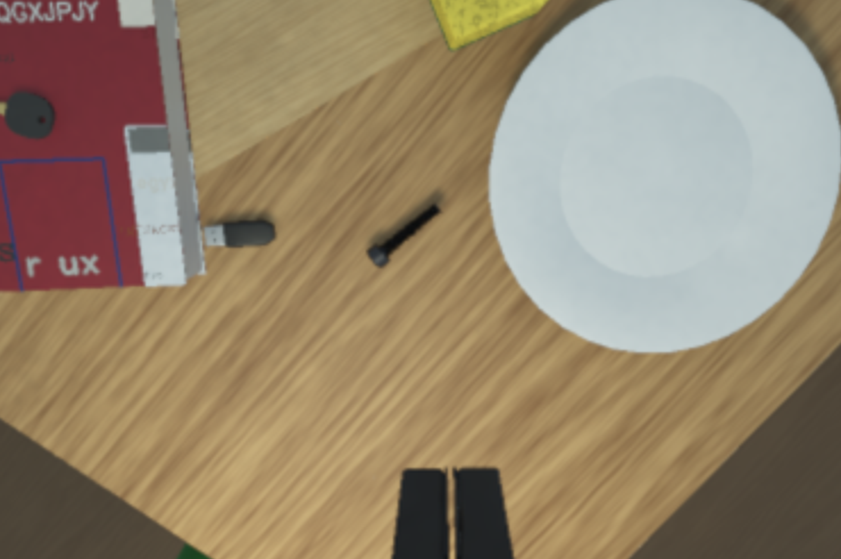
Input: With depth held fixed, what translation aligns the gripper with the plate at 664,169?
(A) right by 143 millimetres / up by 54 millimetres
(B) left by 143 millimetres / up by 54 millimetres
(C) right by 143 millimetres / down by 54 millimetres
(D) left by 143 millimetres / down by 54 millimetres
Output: A
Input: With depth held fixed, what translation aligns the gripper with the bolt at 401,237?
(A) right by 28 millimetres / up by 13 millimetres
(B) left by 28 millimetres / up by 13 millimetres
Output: B
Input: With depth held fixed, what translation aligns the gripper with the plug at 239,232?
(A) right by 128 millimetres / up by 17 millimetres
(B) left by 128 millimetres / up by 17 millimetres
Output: B
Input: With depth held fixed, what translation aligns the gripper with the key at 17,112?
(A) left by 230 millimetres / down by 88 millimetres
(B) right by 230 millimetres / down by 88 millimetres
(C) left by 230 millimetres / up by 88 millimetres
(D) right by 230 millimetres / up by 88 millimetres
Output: C
